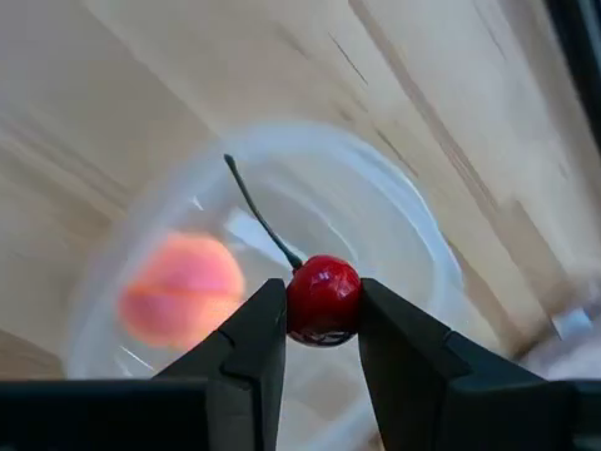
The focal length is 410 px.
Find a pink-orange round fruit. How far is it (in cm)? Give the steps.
Location: (183, 295)
Edge pixels: (142, 341), (225, 247)
Apparent size = sqrt((225 - 142)**2 + (341 - 247)**2) = 125 px
Physical size ~ 6.8 cm
Distance from the camera = focal length * physical size / apparent size = 410 * 6.8 / 125 = 22.3 cm
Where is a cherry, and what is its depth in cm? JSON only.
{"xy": [326, 282], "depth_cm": 9.8}
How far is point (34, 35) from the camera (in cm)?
15.8
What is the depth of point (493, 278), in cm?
30.5
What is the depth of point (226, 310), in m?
0.23
